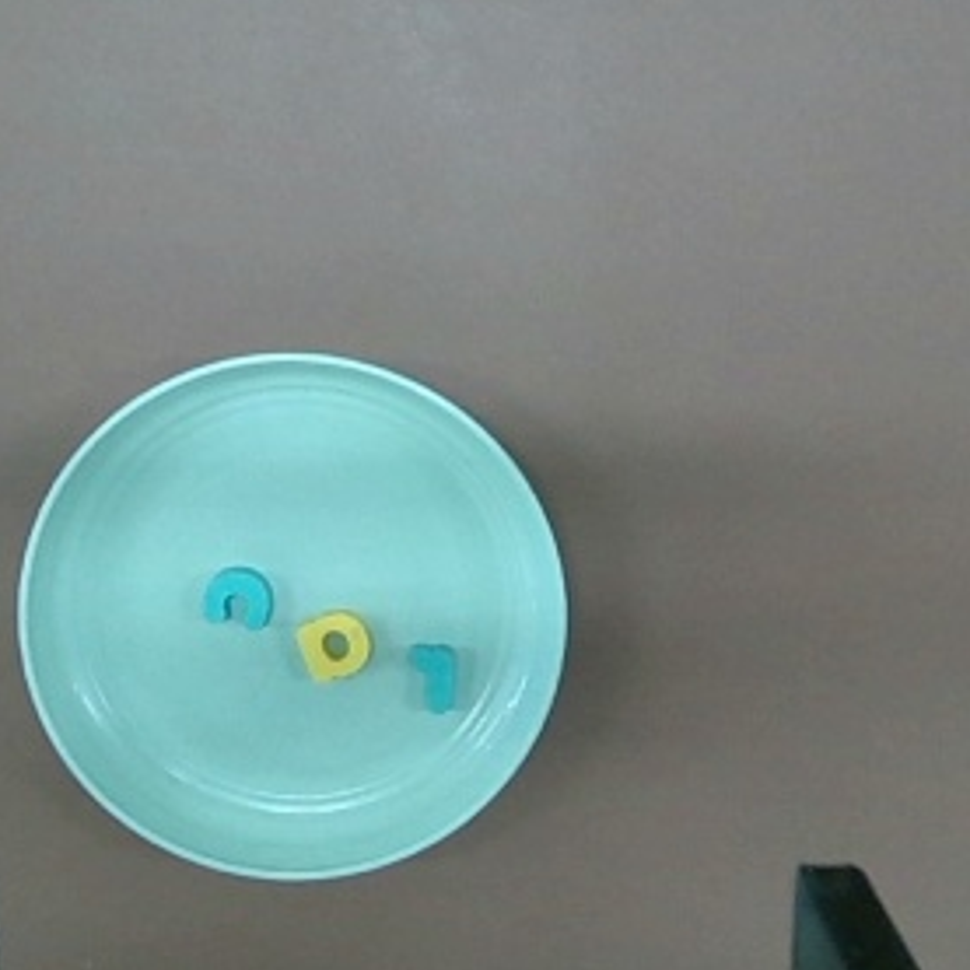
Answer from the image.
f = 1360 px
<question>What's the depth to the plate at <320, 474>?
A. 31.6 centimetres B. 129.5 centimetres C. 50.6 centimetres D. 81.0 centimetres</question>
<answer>C</answer>
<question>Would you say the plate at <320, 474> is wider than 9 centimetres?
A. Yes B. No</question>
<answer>A</answer>
